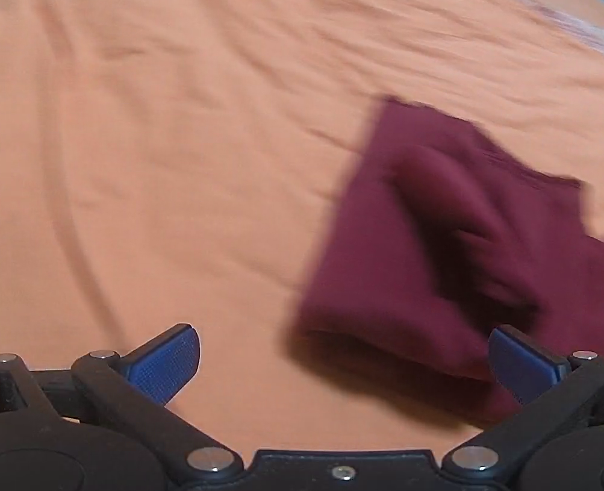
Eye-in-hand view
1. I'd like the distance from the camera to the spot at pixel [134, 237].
33.7 cm or so.
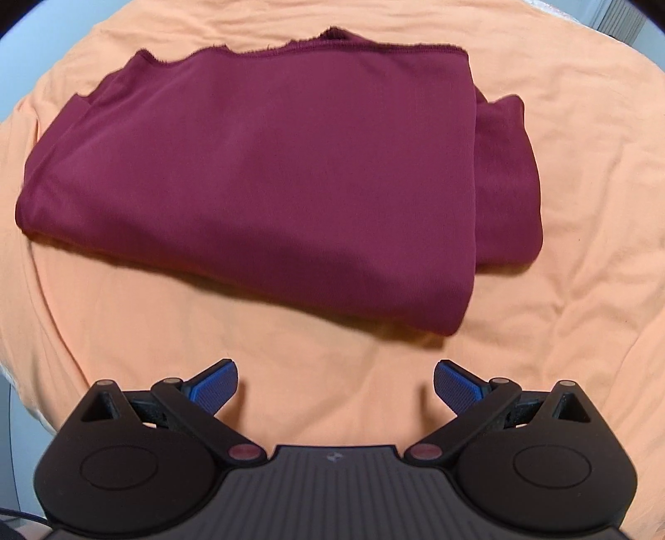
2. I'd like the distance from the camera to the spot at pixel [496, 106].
19.0 cm or so.
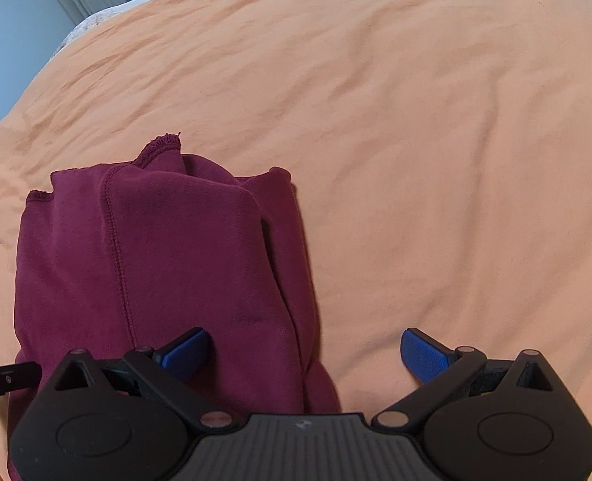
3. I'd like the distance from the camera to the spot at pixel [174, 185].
14.7 cm or so.
